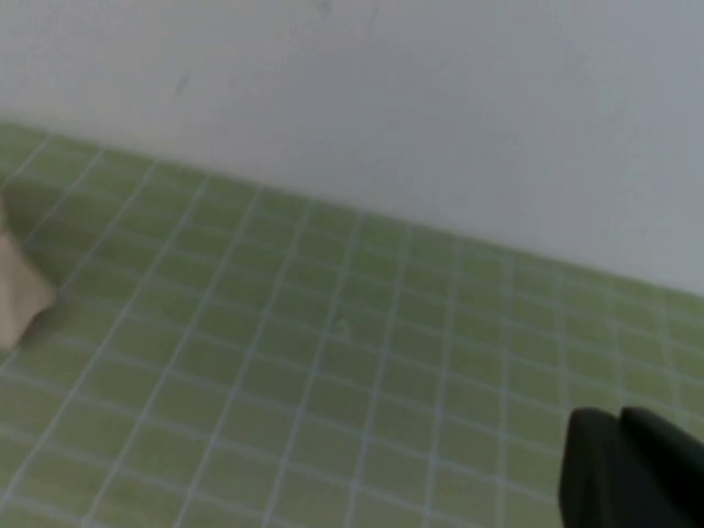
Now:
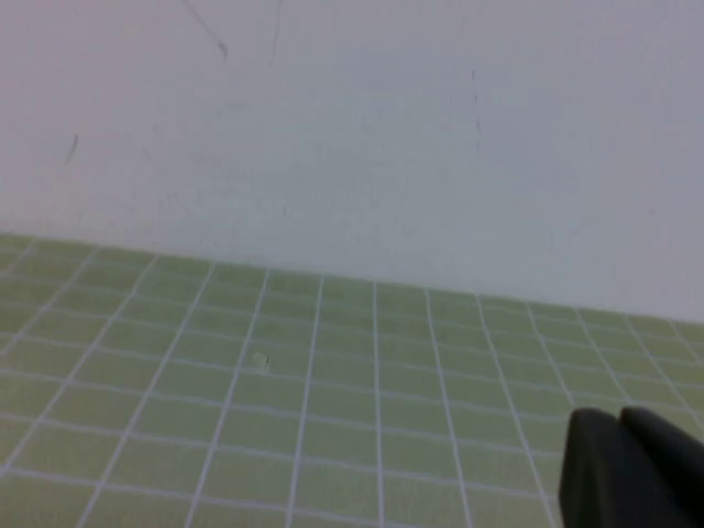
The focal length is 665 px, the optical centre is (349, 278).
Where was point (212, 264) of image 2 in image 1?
[310, 203]
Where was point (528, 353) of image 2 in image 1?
[590, 339]
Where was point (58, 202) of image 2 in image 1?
[177, 129]
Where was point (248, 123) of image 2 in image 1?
[361, 84]
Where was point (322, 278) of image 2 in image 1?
[410, 229]
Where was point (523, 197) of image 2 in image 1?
[623, 185]
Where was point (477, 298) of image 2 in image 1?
[556, 265]
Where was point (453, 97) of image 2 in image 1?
[574, 85]
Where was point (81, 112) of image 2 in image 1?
[204, 54]
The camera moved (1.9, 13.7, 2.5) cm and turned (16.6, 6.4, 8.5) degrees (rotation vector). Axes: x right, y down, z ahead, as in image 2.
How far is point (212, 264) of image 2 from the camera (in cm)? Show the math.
Match in image 1: (310, 203)
Lens distortion: small
With the camera's turn undone = (310, 203) rotated by (-16.6, -6.4, -8.5) degrees = (237, 410)
Disparity in y = 410 - 264 = 146 px
Pixels from centre = 410 - 278 = 132 px
Depth = (focal length × move down - pixels from centre × move ahead) / disparity = (665 × 13.7 - 132 × 2.5) / 146 = (9110.5 - 330) / 146 = 8780.5 / 146 = 60.1 cm
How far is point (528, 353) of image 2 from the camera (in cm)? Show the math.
Match in image 1: (590, 339)
Lens distortion: small
With the camera's turn undone = (590, 339) rotated by (-16.6, -6.4, -8.5) degrees = (542, 505)
Disparity in y = 505 - 353 = 152 px
Pixels from centre = 505 - 278 = 227 px
Depth = (focal length × move down - pixels from centre × move ahead) / disparity = (665 × 13.7 - 227 × 2.5) / 152 = (9110.5 - 567.5) / 152 = 8543 / 152 = 56.2 cm
